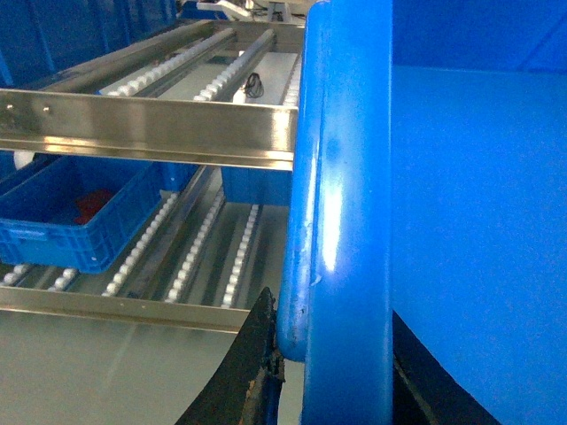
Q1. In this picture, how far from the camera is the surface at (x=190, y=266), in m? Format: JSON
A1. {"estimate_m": 1.078}

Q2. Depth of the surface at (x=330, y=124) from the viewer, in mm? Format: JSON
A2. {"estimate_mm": 77}

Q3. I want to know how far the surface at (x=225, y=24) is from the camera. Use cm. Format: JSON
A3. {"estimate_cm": 131.5}

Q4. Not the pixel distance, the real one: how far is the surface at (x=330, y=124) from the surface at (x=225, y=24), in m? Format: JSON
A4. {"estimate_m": 1.446}

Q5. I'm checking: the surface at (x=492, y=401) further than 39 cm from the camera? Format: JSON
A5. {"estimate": false}

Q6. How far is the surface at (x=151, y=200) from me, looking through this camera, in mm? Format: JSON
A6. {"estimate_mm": 1251}

